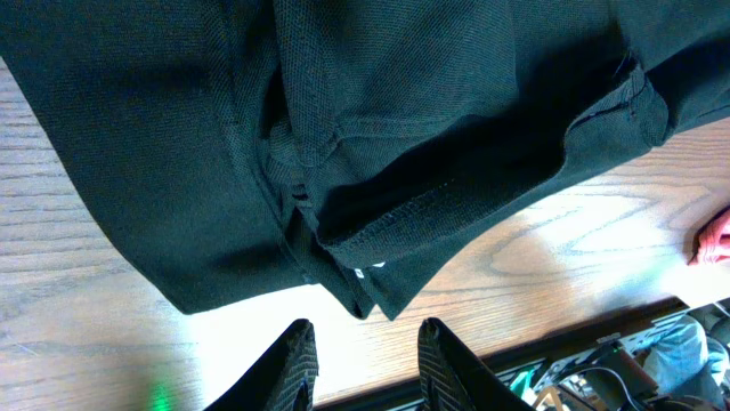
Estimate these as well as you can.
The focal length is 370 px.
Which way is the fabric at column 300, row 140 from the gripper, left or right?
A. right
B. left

B

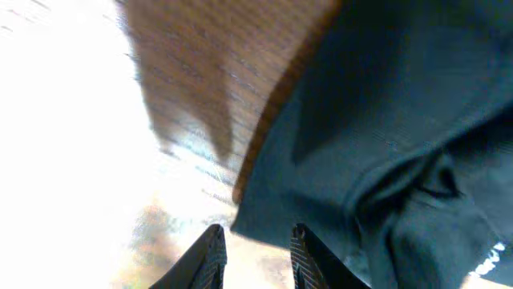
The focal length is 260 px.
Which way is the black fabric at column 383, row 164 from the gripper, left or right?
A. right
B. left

A

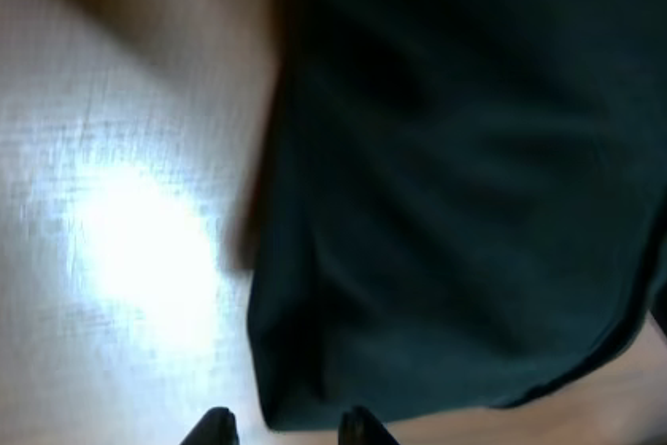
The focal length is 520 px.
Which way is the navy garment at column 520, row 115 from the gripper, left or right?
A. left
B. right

B

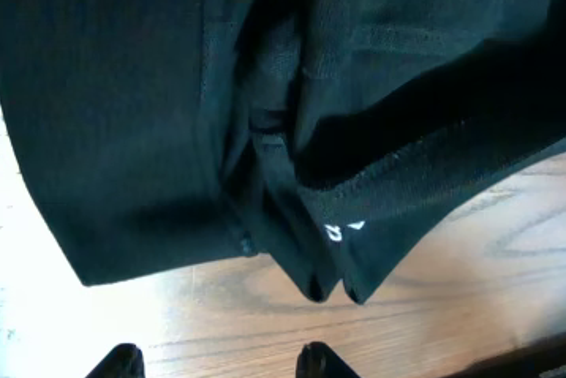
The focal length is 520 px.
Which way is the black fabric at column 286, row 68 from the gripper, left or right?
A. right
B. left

A

